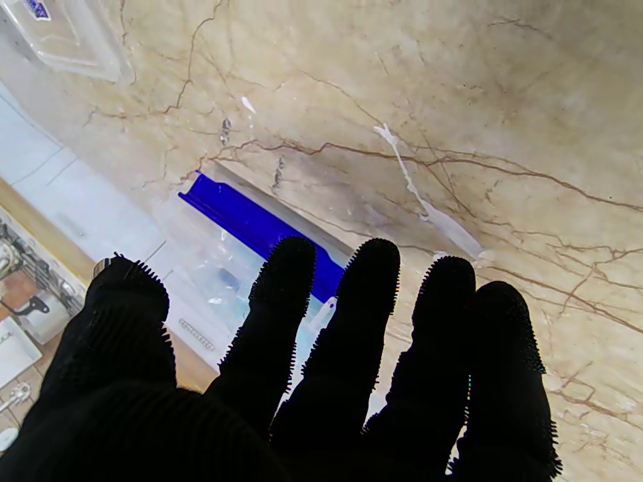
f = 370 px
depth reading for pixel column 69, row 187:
0.696 meters
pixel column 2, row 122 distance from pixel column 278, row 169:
0.838 meters
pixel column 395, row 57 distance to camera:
0.149 meters
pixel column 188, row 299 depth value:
0.599 meters
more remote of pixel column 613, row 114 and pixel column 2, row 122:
Pixel column 2, row 122
